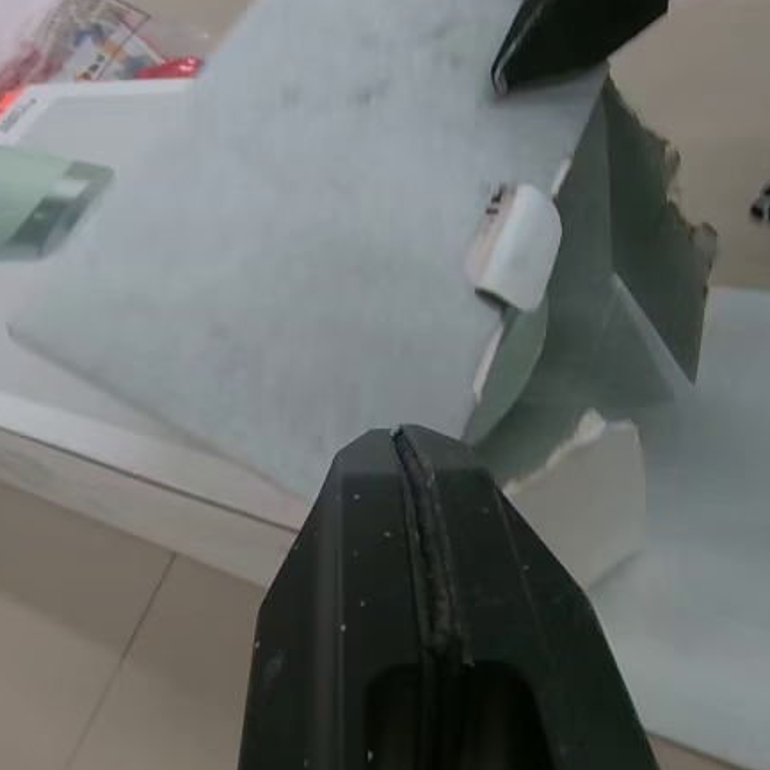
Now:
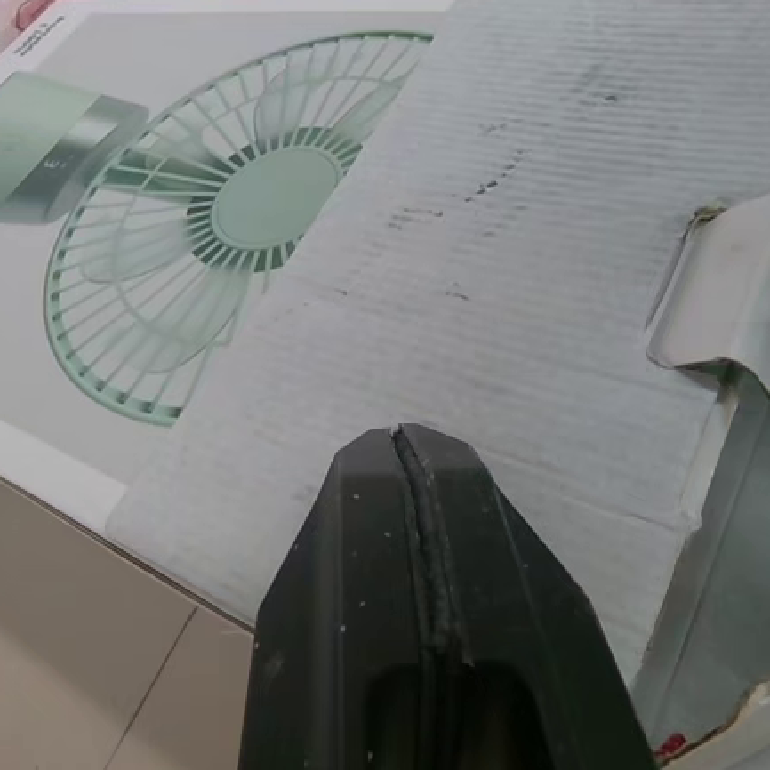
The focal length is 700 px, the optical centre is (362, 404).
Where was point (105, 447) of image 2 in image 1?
[99, 407]
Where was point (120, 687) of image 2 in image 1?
[112, 626]
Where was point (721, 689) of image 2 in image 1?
hidden
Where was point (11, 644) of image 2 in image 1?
[18, 607]
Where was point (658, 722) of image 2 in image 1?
hidden
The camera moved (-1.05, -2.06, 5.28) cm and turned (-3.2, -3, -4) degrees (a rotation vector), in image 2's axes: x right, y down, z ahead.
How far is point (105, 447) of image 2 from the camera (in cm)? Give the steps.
Match in image 1: (99, 407)
Lens distortion: small
Corrected for the turn = (99, 407) rotated by (3.2, 3, 4) degrees = (141, 351)
Disparity in y = 351 − 447 = -96 px
Pixels from centre = 351 − 404 = -53 px
Depth = (focal length × move down − pixels from centre × move ahead) / disparity = (700 × (-2.06) − (-53) × 5.28) / (-96) = (-1442 − (-279.84)) / (-96) = -1162.16 / (-96) = 12.1 cm
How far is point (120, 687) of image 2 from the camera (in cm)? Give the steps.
Match in image 1: (112, 626)
Lens distortion: small
Corrected for the turn = (112, 626) rotated by (3.2, 3, 4) degrees = (143, 564)
Disparity in y = 564 − 687 = -123 px
Pixels from centre = 564 − 404 = 160 px
Depth = (focal length × move down − pixels from centre × move ahead) / disparity = (700 × (-2.06) − 160 × 5.28) / (-123) = (-1442 − 844.8) / (-123) = -2286.8 / (-123) = 18.6 cm
